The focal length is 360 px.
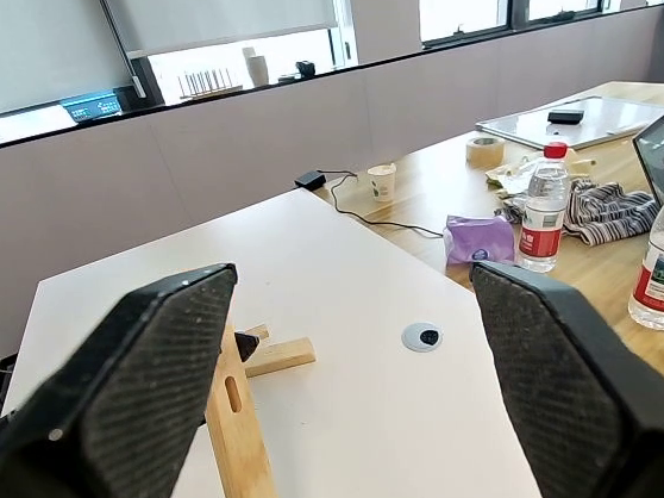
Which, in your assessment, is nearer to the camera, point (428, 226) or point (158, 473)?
point (158, 473)

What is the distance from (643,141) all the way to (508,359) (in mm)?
700

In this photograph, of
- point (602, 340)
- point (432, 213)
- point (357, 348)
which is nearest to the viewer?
point (602, 340)

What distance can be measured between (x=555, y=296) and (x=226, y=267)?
7.8 cm

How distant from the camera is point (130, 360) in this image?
2.45 inches

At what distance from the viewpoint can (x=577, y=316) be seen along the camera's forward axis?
63 millimetres

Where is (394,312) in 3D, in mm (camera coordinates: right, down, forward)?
(104, 106, 592)

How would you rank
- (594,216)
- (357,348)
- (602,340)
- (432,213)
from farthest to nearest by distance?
(432,213) → (594,216) → (357,348) → (602,340)

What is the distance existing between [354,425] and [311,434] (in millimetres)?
53

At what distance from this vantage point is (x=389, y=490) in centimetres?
36.6

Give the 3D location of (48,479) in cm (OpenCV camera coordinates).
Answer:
(-3.9, 3.2, 5.1)

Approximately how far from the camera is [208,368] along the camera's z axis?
0.09m

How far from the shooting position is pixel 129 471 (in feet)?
0.20

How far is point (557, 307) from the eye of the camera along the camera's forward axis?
6.5 centimetres

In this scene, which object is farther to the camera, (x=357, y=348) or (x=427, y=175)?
(x=427, y=175)

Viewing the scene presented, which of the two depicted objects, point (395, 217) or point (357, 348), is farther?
point (395, 217)

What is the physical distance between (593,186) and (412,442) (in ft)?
2.35

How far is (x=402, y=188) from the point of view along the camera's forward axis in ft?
3.44

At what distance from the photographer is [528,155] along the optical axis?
3.382 feet

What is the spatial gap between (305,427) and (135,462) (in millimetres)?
426

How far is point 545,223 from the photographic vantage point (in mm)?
569

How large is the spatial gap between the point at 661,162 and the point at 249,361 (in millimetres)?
732

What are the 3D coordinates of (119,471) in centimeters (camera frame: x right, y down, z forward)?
(-3.4, 3.6, 5.9)
